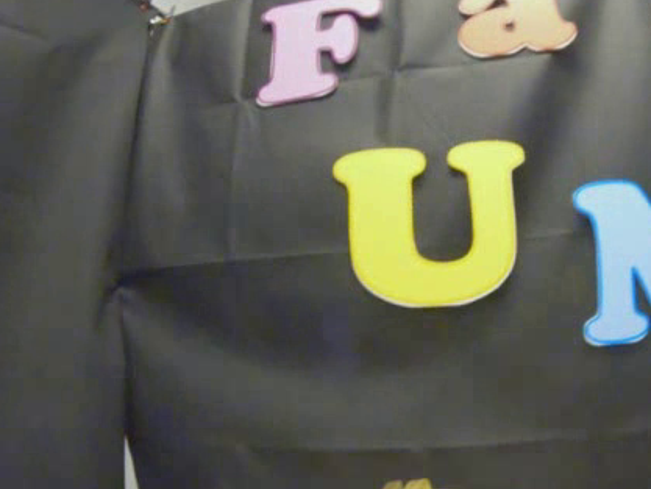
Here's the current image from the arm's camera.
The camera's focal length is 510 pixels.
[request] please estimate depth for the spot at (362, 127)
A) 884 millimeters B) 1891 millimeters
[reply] A
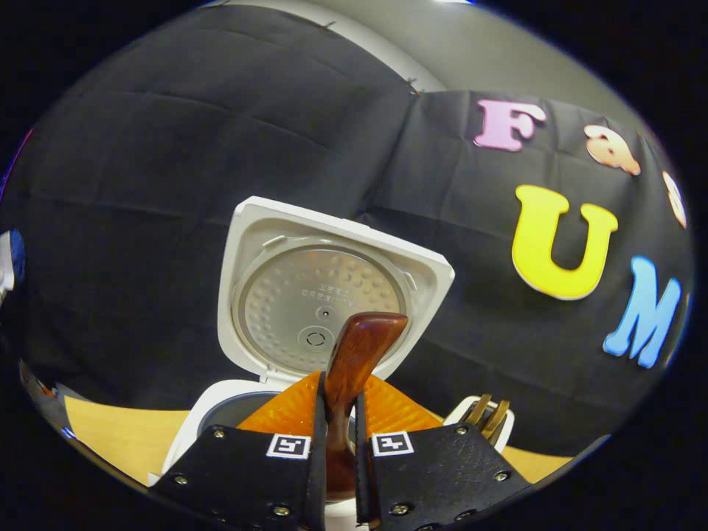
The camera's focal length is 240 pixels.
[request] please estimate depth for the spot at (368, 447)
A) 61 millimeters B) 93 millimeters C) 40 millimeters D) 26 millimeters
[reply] A
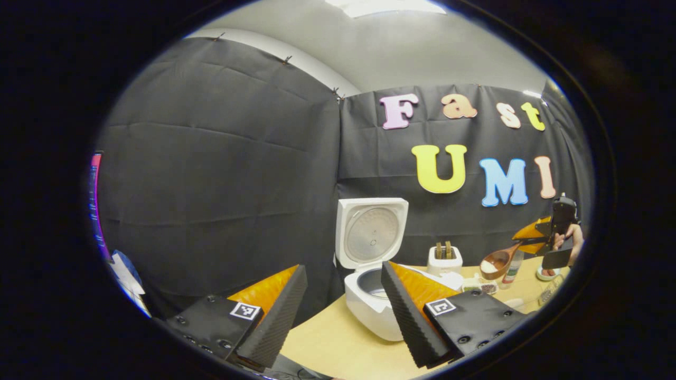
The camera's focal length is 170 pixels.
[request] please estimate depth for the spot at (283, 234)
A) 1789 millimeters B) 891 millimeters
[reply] B
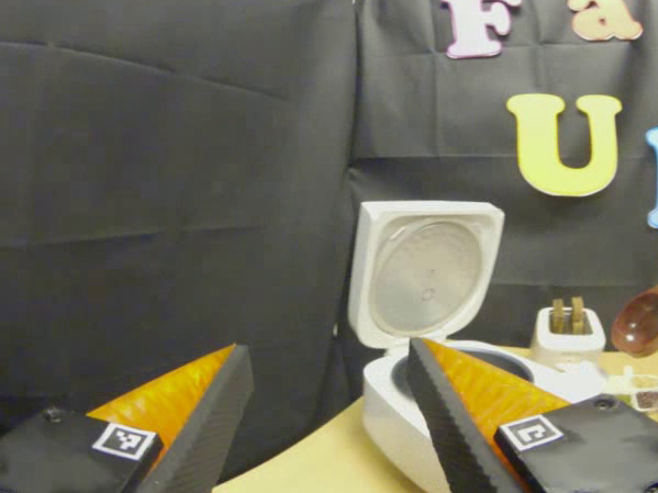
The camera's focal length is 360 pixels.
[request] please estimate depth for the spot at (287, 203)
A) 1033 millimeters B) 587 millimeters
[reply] A
